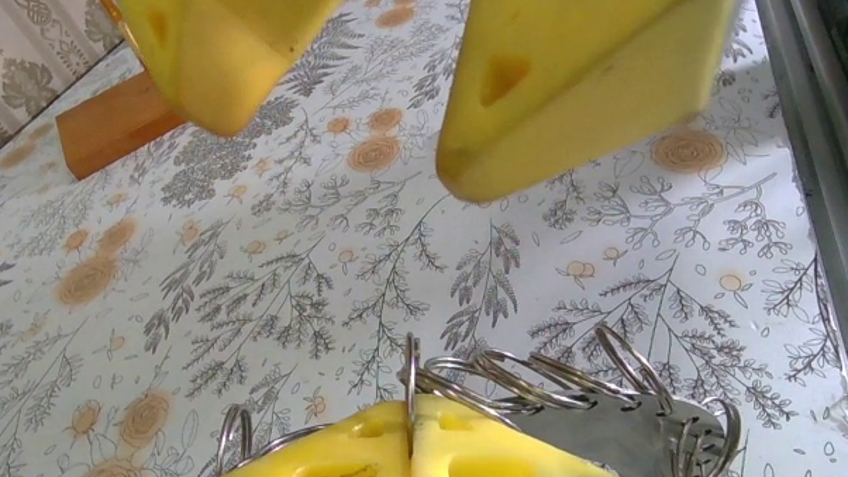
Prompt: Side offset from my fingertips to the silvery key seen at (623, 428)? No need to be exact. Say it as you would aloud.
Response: Seven centimetres to the right

